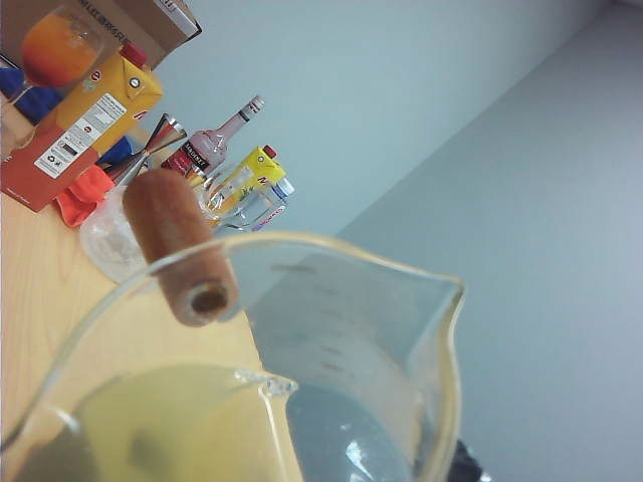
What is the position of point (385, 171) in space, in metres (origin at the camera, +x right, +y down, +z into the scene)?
(0.295, -0.348, 2.323)

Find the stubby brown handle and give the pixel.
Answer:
[180, 244]

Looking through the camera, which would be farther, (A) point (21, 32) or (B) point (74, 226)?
(A) point (21, 32)

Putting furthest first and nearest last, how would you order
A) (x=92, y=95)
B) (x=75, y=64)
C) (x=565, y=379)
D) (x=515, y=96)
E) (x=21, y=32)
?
(x=515, y=96), (x=565, y=379), (x=21, y=32), (x=75, y=64), (x=92, y=95)

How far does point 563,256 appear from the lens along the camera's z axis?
170.9 cm

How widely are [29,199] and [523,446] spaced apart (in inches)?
58.04

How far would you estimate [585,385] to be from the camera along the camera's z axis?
4.714 ft

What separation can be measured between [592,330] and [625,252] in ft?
1.034

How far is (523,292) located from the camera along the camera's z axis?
1.711m

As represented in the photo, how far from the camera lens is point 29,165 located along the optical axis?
1.849ft

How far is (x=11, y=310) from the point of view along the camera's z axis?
460 millimetres

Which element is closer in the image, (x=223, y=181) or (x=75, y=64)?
(x=75, y=64)

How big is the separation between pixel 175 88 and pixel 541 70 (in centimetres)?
173.1

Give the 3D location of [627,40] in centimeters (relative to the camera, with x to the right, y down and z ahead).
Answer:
(136.4, -90.5, 207.3)

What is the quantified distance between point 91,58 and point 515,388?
4.975 feet

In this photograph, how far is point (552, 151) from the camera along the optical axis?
1991 mm

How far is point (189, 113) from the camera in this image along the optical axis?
180.2 centimetres

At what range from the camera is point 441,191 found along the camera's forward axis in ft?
7.263
